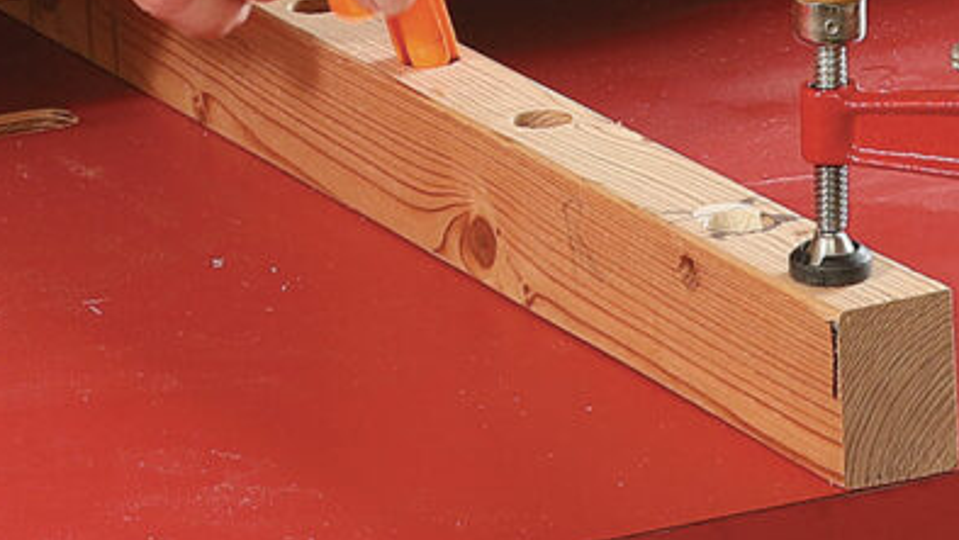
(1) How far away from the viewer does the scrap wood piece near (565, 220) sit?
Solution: 1.34m
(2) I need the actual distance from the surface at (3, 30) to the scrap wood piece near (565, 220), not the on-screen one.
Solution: 0.35m
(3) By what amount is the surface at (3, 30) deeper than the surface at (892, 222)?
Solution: 0.22m
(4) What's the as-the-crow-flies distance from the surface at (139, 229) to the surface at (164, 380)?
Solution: 0.11m
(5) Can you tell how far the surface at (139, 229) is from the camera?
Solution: 1.43m
